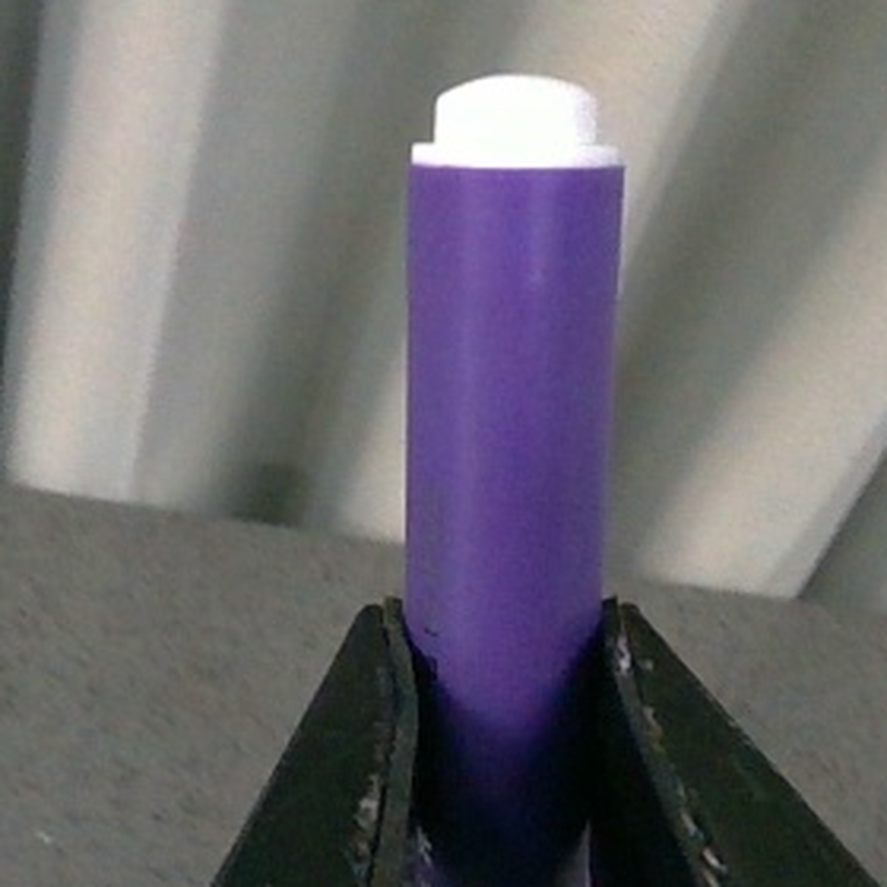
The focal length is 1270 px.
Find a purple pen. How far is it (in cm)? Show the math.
Pixel: (517, 178)
Edges: (408, 602), (601, 605)
Span in pixels = sqrt((601 - 408)^2 + (605 - 602)^2) = 193 px
Real span ≈ 1.4 cm
Depth = focal length * real span / span in pixels = 1270 * 1.4 / 193 = 9.2 cm
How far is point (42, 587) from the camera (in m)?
0.419
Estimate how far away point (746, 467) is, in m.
0.483
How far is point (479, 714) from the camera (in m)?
0.089
